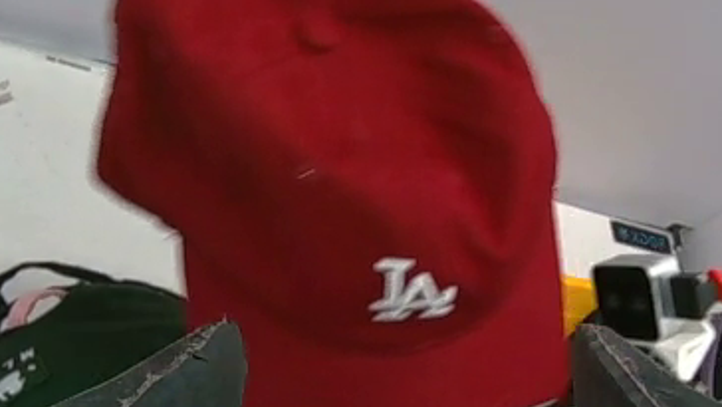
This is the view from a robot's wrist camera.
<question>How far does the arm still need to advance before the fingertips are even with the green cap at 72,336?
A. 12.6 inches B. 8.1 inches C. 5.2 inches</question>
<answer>C</answer>
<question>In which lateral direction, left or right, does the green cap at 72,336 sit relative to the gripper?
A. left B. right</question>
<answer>A</answer>
